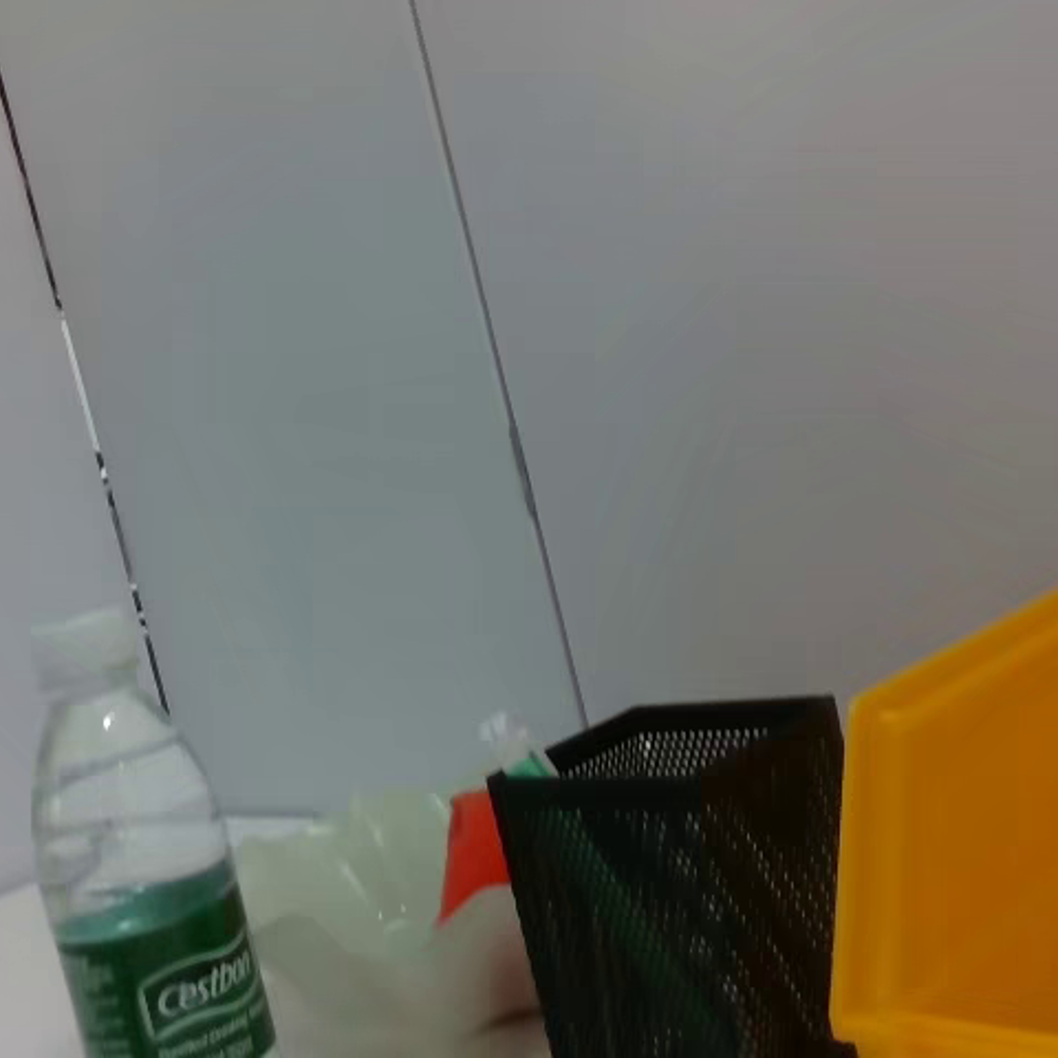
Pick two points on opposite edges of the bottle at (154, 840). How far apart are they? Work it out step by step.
Physical span ≈ 5.7 cm
Edges: (39, 869), (223, 824)
Span in pixels = √((223 - 39)² + (869 - 824)²) = 189 px
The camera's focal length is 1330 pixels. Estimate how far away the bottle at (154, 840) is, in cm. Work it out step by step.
Depth = focal length · physical span / span in pixels = 1330 · 5.7 / 189 = 40.1 cm
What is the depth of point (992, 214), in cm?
49.1
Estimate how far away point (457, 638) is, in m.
0.739
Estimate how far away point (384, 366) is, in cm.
73.5
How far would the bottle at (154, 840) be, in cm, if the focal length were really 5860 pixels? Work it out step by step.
Depth = focal length · physical span / span in pixels = 5860 · 5.7 / 189 = 176.7 cm
